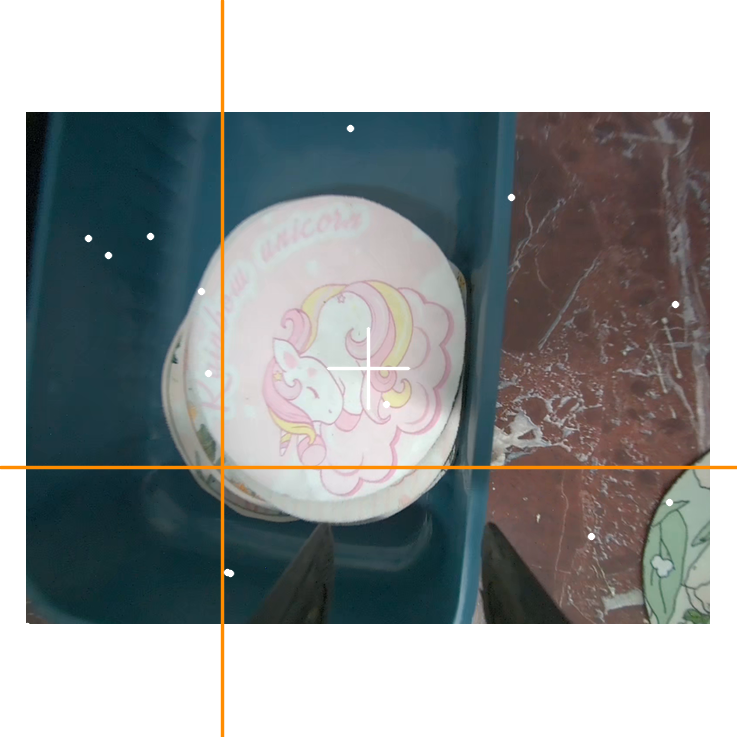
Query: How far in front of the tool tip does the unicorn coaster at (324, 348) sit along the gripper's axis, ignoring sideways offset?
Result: About 4.2 in.
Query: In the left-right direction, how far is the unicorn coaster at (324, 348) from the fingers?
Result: Left 2.0 in.
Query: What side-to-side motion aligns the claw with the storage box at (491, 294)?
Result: Right 1.5 in.
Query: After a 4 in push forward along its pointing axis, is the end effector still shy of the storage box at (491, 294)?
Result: No.
